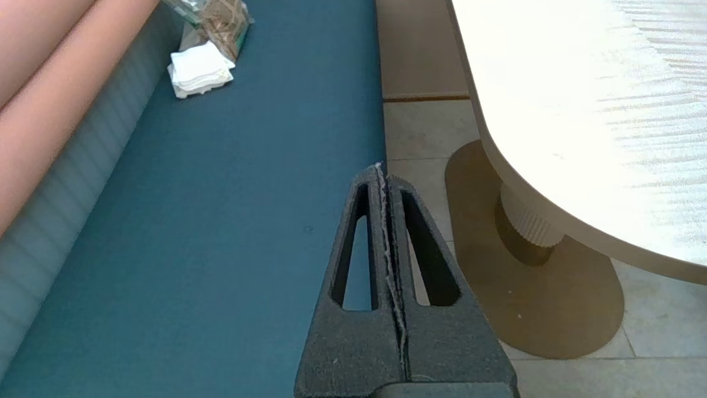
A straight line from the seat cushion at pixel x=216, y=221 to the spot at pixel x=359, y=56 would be 56.2 cm long.
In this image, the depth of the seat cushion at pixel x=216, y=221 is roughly 70.6 cm.
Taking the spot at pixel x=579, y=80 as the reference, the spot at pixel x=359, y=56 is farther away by 62.5 cm.
